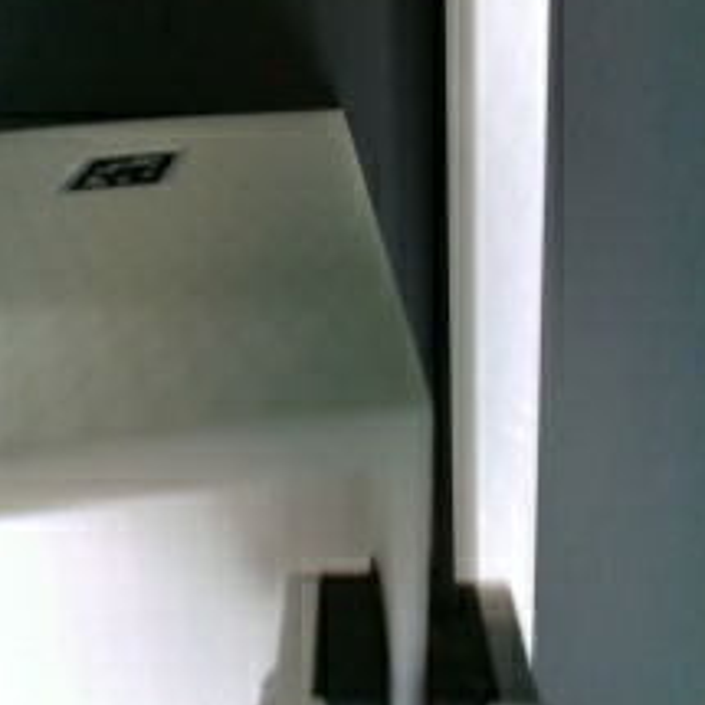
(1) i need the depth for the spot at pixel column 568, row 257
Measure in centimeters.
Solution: 18.8
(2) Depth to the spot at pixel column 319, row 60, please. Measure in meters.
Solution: 0.165
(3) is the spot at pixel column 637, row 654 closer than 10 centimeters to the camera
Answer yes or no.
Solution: no
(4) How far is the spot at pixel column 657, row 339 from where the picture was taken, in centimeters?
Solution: 20.0
